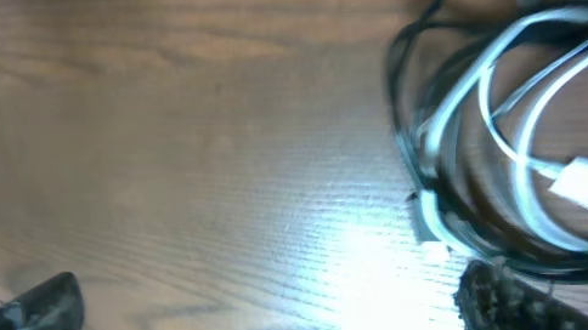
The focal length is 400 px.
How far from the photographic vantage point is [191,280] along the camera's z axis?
30.3 centimetres

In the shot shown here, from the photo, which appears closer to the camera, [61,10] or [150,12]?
[150,12]

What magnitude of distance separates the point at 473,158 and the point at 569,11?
0.248 ft

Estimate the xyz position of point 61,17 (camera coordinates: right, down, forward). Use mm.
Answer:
(-191, -121, 307)

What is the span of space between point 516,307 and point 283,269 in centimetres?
20.0

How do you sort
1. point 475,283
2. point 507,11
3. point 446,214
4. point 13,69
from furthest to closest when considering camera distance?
point 13,69, point 446,214, point 507,11, point 475,283

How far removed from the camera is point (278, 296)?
0.898 ft

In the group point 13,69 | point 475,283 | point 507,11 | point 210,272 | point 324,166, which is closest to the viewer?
point 475,283

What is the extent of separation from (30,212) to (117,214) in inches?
4.92

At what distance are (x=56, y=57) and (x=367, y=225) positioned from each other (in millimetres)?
287

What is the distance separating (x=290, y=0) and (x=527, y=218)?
0.567ft

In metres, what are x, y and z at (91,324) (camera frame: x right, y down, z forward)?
(-0.198, 0.157, 0.367)

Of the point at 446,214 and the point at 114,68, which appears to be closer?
the point at 446,214

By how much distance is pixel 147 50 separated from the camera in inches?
10.97

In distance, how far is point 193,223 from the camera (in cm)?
29.2

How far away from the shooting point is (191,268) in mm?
301

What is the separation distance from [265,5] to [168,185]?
148 millimetres

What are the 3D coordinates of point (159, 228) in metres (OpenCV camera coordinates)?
(-0.107, 0.051, 0.307)

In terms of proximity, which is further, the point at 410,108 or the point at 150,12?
the point at 150,12

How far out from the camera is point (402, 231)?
0.760 feet

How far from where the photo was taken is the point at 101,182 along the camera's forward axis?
1.063ft

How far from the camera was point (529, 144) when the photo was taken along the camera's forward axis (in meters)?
0.200

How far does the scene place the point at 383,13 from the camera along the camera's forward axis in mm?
214
